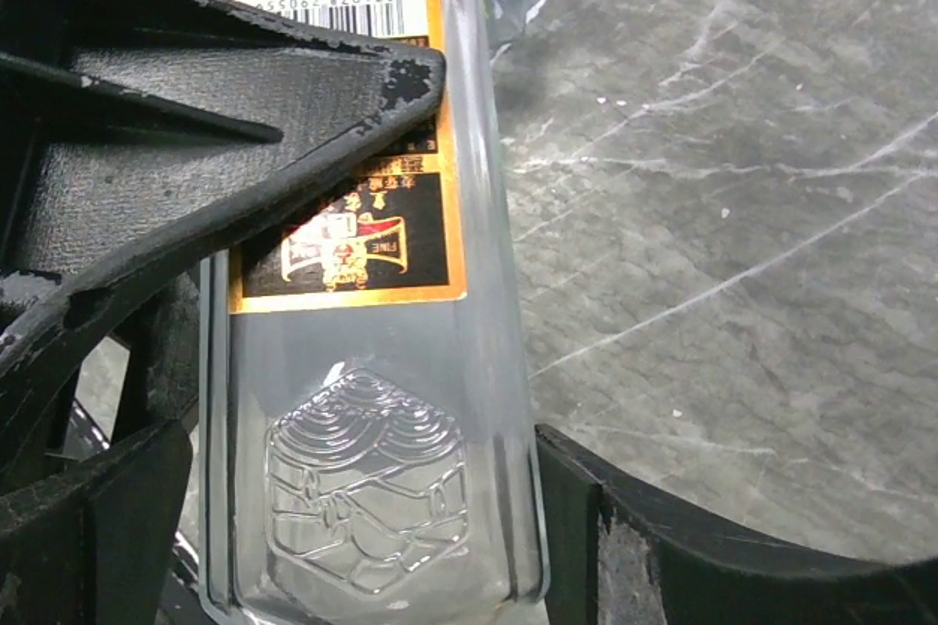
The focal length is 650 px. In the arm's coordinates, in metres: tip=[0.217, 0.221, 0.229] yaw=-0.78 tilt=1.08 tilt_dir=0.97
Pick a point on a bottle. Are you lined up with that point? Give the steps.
Bottle: pixel (373, 567)
Going straight down, the gripper lands at: (353, 437)
Gap right in the image ≈ 0.014 m
Gap up in the image ≈ -0.024 m
Image right, in the arm's axes = (cos(yaw), sin(yaw)) = (cos(-0.78), sin(-0.78)) = (0.711, -0.703)
Image up, in the arm's axes = (-sin(yaw), cos(yaw)) = (0.703, 0.711)
Move = gap right × image right + gap up × image up = 0.014 × (0.711, -0.703) + (-0.024) × (0.703, 0.711) = (-0.007, -0.027) m
Goal = tip + move = (0.217, 0.221) + (-0.007, -0.027) = (0.210, 0.194) m
Length of the move = √((-0.007)² + (-0.027)²) = 0.028 m
Lined up (within 0.02 m)? 0.028 ≥ 0.02, so no
